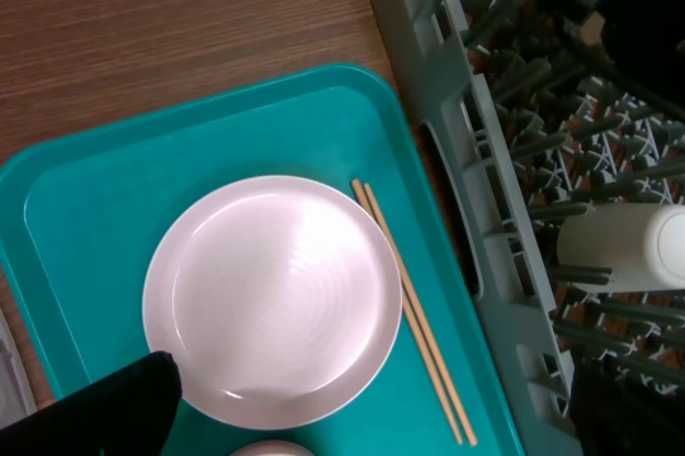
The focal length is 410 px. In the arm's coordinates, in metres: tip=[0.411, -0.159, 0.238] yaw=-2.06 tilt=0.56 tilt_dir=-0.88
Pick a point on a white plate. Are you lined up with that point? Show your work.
White plate: at (272, 305)
Going straight down, the gripper lands at: (304, 289)
Offset right in the image ≈ -0.024 m
Offset up in the image ≈ -0.012 m
Image right, in the arm's axes = (cos(yaw), sin(yaw)) = (cos(-2.06), sin(-2.06)) = (-0.470, -0.883)
Image up, in the arm's axes = (-sin(yaw), cos(yaw)) = (0.883, -0.470)
Move = offset right · image right + offset up · image up = -0.024 · (-0.470, -0.883) + (-0.012) · (0.883, -0.470) = (0.001, 0.027) m
Target = tip + move = (0.411, -0.159) + (0.001, 0.027) = (0.412, -0.132) m
Distance to move = √(0.001² + 0.027²) = 0.027 m
Lined up (within 0.02 m)? 0.027 ≥ 0.02, so no
